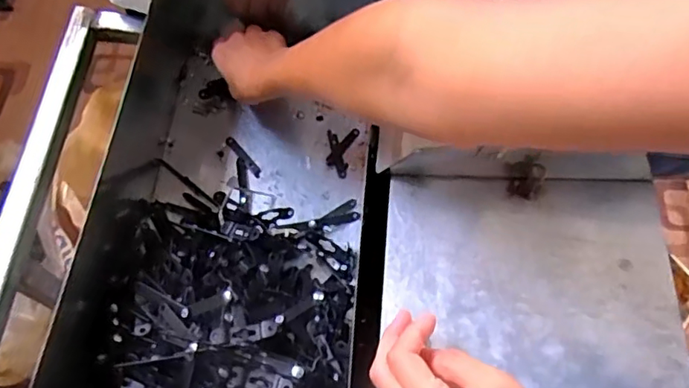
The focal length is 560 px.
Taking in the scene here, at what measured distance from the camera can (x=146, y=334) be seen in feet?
1.361

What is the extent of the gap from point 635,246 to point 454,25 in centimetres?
22.9

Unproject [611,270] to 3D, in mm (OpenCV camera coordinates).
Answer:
(186, 53, 388)

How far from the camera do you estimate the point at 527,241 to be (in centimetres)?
39.9

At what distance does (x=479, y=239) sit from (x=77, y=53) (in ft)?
1.529

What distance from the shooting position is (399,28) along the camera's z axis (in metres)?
0.290

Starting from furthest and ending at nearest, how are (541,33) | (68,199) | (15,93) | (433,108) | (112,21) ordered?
(15,93)
(68,199)
(112,21)
(433,108)
(541,33)

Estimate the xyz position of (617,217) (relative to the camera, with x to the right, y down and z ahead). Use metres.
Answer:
(0.199, 0.017, 0.407)

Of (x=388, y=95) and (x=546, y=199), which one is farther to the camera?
(x=546, y=199)

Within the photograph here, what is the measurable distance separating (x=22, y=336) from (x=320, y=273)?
28.96 inches

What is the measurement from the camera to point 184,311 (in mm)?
407

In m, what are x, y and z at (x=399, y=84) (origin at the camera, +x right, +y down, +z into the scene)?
(0.030, -0.060, 0.306)

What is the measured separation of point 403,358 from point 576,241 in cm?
17.0

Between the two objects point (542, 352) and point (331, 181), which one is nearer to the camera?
point (542, 352)

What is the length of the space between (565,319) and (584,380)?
0.130 feet

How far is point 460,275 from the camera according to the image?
15.26 inches

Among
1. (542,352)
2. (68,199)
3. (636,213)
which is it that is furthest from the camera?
(68,199)

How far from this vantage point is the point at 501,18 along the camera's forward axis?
26.3cm

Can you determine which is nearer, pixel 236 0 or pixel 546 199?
pixel 546 199

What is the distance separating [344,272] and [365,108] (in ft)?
0.644

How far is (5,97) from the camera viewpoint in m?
1.543

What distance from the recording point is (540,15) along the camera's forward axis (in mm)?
250

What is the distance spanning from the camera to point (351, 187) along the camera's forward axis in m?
0.545
